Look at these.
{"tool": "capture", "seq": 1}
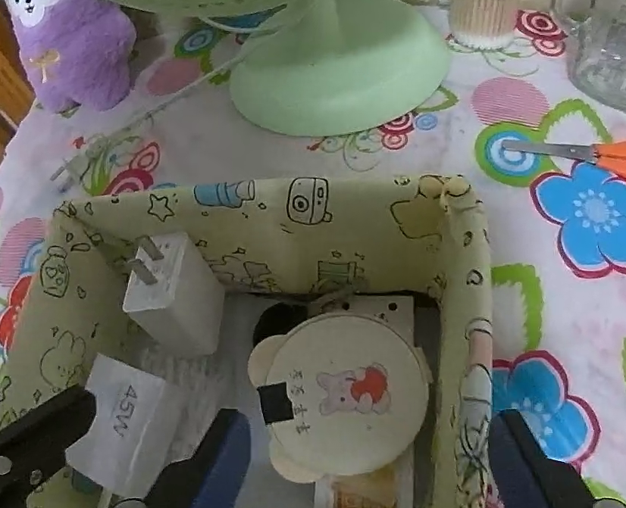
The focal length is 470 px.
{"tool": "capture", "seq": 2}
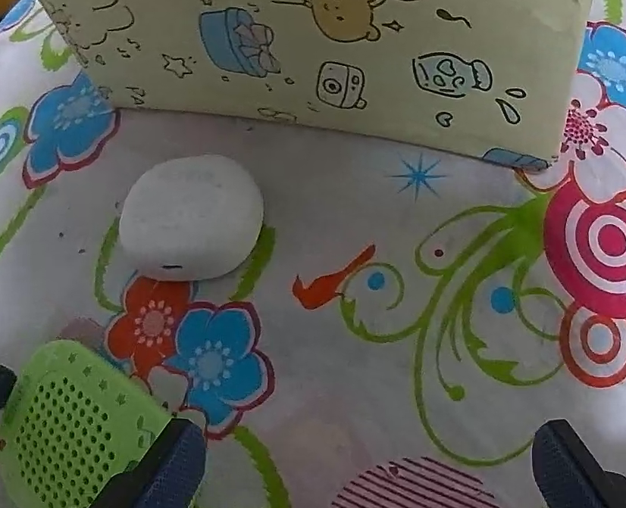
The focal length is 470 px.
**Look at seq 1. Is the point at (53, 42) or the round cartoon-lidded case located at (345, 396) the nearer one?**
The round cartoon-lidded case located at (345, 396)

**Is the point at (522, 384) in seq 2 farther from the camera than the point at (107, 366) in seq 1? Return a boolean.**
False

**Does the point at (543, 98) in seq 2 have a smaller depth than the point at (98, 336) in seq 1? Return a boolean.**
True

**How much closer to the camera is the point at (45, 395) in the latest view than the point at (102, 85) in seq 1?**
23.0 cm

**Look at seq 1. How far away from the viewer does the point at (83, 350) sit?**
21.2 cm

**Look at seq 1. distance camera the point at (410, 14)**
34.1 cm

